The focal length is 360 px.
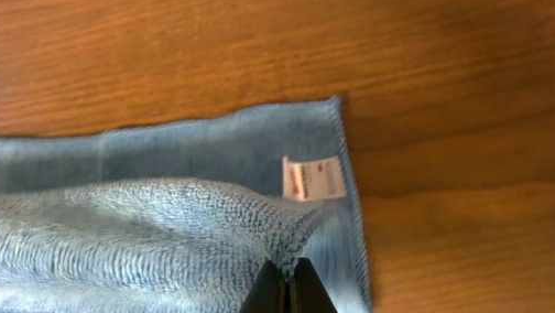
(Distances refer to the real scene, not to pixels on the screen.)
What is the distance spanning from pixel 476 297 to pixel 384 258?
0.043 m

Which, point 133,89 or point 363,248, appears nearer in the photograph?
point 363,248

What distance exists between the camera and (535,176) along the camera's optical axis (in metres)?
0.168

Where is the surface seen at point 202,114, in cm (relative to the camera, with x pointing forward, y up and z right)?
(21.0, 2.5, -4.4)

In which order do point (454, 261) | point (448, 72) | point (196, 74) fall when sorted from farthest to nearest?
point (196, 74) → point (448, 72) → point (454, 261)

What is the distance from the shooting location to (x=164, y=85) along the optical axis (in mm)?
220

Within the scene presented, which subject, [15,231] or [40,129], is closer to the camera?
[15,231]

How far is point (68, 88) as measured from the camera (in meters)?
0.233

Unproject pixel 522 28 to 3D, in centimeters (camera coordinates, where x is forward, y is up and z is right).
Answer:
(18.5, 6.8, 12.9)

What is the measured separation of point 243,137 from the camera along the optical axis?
20.2cm

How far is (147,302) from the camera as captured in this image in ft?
0.582

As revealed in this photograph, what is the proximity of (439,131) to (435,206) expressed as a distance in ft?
0.126

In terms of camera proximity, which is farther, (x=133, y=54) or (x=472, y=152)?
(x=133, y=54)

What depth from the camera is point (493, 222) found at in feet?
0.550

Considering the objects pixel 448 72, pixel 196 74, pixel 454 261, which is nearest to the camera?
pixel 454 261

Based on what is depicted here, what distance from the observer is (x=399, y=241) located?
174mm

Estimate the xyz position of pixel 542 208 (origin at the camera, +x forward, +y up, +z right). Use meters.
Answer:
(0.165, -0.025, 0.125)

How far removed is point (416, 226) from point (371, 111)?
0.063 meters

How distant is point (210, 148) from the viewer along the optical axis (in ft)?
0.667

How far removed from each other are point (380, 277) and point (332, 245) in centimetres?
2.8

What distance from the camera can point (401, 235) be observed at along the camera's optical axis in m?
0.175

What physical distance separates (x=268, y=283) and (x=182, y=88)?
0.163 m

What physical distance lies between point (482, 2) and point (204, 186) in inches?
7.09
